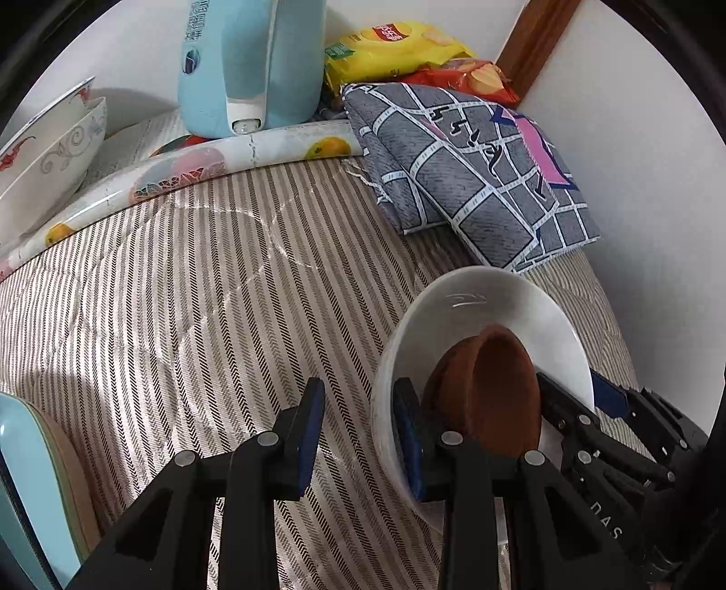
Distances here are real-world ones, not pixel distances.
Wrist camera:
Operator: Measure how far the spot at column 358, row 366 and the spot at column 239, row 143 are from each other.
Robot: roughly 17.7 cm
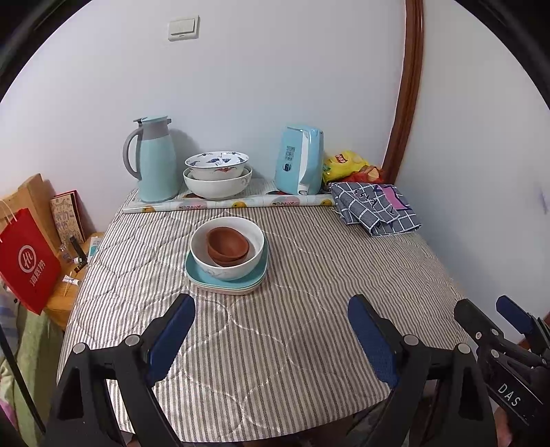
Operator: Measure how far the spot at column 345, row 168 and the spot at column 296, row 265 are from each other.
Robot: roughly 41.0 cm
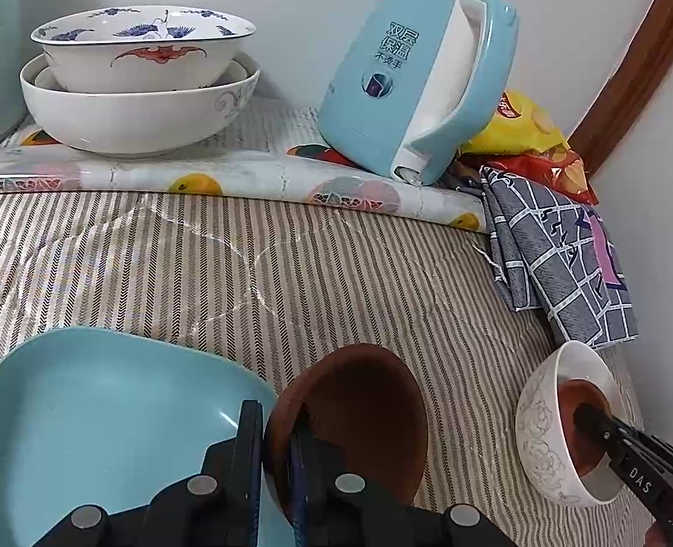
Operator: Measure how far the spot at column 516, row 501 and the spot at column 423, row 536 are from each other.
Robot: roughly 20.7 cm
